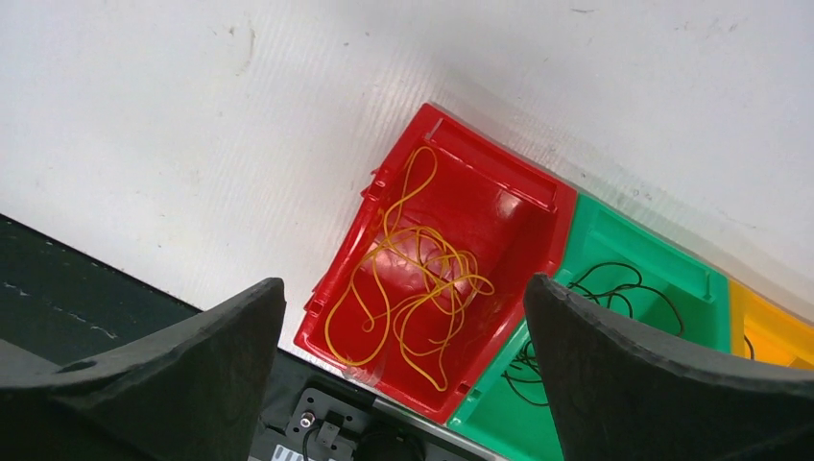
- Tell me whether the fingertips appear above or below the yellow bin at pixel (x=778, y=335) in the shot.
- Above
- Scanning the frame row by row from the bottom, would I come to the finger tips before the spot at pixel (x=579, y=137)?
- Yes
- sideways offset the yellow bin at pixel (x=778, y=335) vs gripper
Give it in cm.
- 25 cm to the right
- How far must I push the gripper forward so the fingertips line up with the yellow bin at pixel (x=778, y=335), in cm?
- 4 cm
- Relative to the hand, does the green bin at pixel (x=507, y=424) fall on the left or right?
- Right
